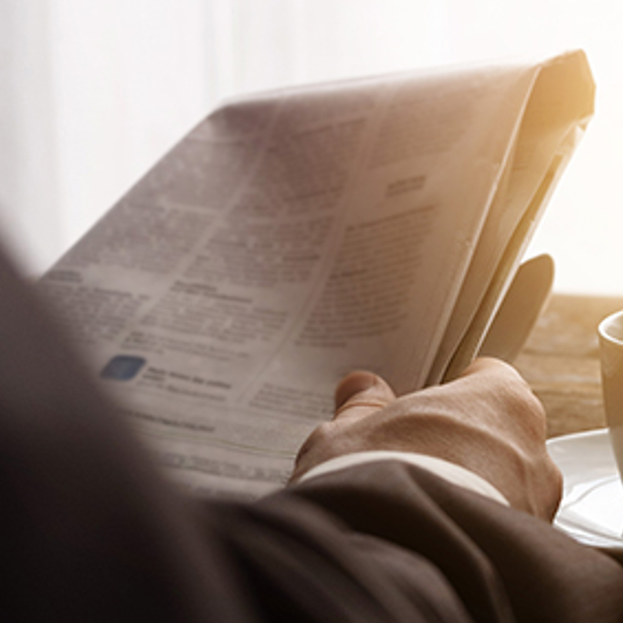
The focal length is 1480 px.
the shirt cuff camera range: 20 inches
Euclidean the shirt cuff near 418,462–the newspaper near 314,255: 11 inches
